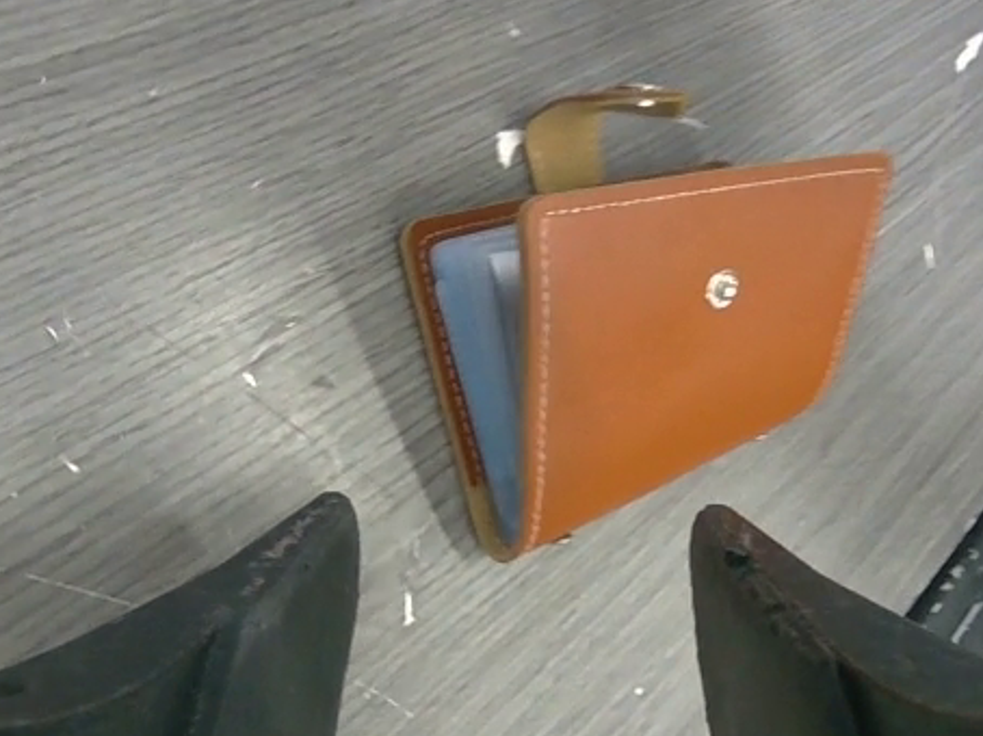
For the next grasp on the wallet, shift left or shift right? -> right
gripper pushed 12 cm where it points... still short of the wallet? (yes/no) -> no
